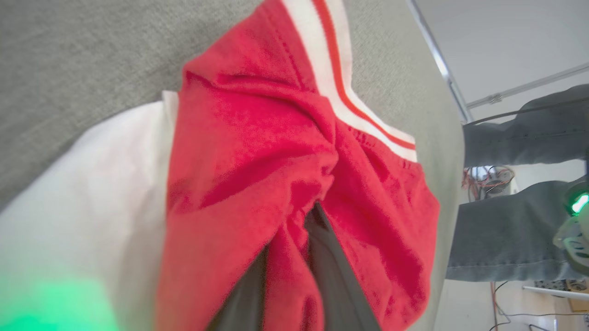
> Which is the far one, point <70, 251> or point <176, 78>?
Point <176, 78>
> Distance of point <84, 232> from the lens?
6.6 cm
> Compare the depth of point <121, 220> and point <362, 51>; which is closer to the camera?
Point <121, 220>
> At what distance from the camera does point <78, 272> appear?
6.3 cm
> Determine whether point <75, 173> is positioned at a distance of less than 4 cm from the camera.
No
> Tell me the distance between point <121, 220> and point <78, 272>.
1.8 cm
